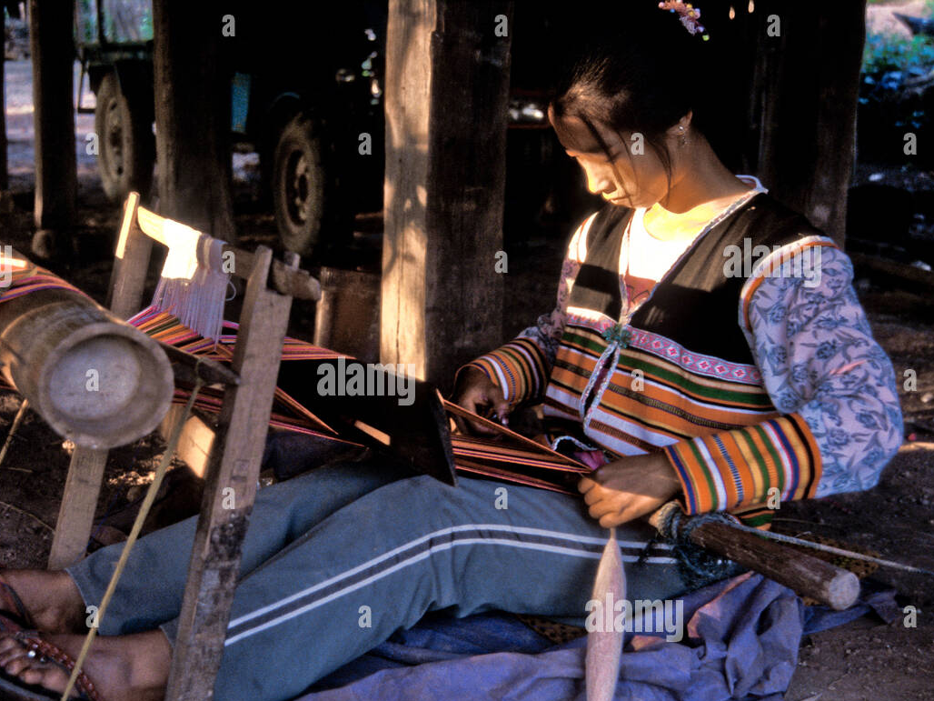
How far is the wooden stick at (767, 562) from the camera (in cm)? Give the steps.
Opposite edges: (655, 510), (859, 597)
Real size ≈ 36.5 cm
Size in the image = √((859 - 655)² + (597 - 510)²) = 222 px
Focal length ≈ 980 px
Depth = focal length · real size / size in the image = 980 · 36.5 / 222 = 161.1 cm
